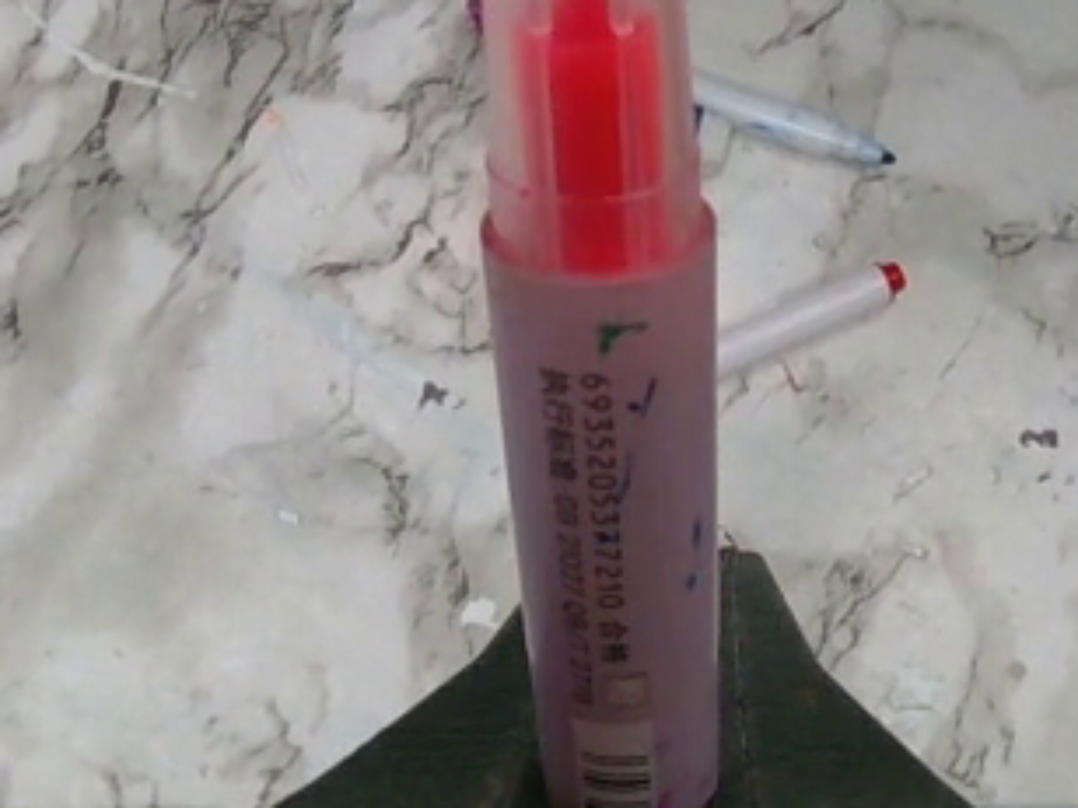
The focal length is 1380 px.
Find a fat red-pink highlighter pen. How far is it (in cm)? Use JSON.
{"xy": [596, 232], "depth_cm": 6.2}
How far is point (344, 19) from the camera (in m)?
0.299
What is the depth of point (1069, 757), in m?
0.305
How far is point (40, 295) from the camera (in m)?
0.276
